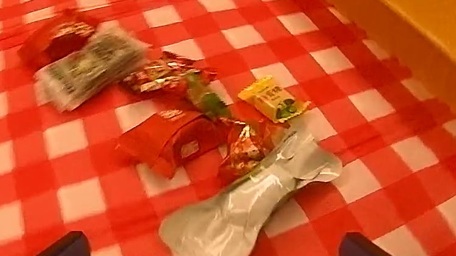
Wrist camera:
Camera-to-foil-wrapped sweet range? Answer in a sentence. From where the picture was taken, the foil-wrapped sweet is about 13 in away.
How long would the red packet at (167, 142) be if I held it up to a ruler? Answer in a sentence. The longest measurement of the red packet at (167, 142) is around 2 in.
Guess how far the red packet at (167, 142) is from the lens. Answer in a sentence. The range from the camera to the red packet at (167, 142) is 11 in.
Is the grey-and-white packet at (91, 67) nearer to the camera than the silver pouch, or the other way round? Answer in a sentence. Between the silver pouch and the grey-and-white packet at (91, 67), the lens is nearest to the silver pouch.
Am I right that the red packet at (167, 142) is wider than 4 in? No
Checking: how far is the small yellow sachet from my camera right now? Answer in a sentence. Along the camera's viewing axis, the small yellow sachet is 13 in out.
